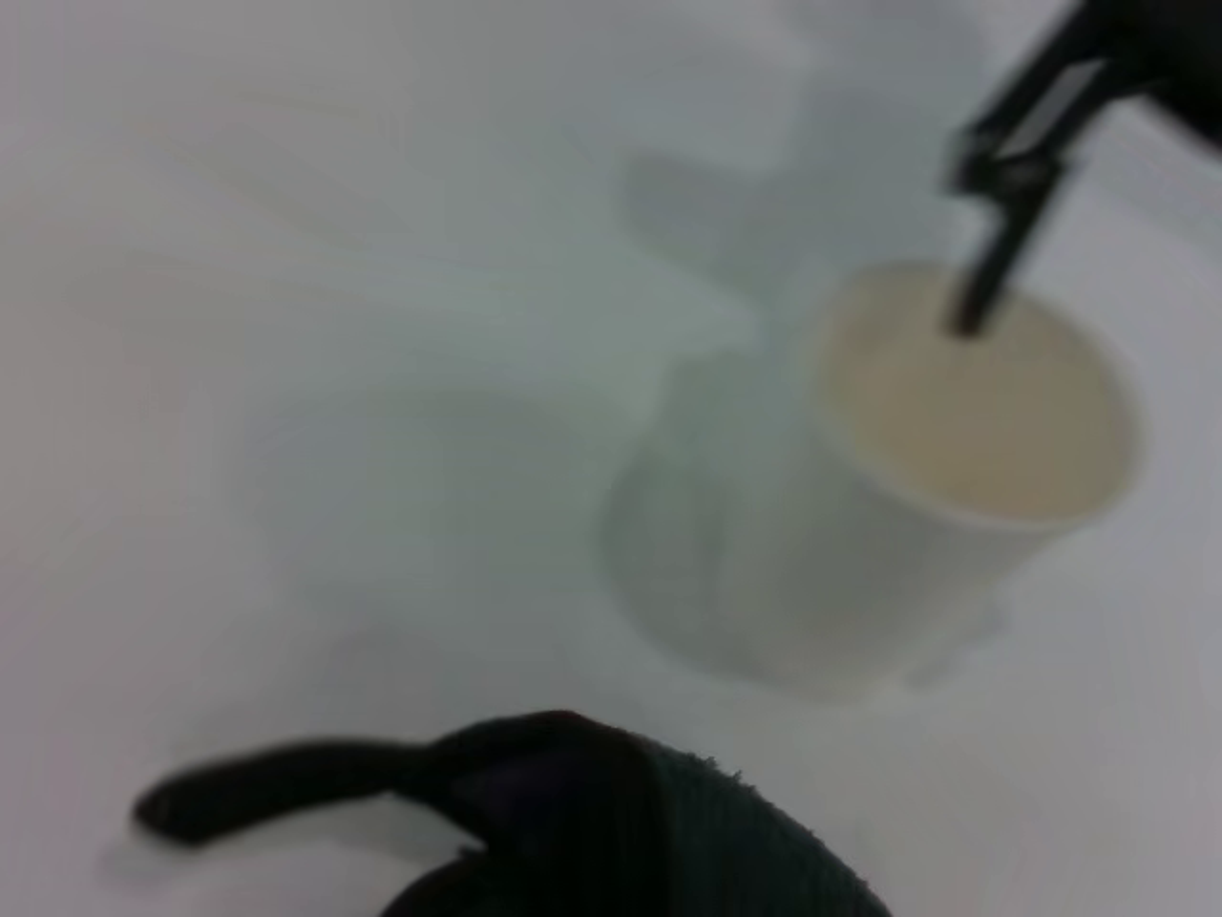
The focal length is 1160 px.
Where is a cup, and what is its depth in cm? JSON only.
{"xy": [884, 568], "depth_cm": 21.7}
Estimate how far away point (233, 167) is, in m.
0.329
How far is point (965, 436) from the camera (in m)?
0.246
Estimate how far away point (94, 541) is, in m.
0.246
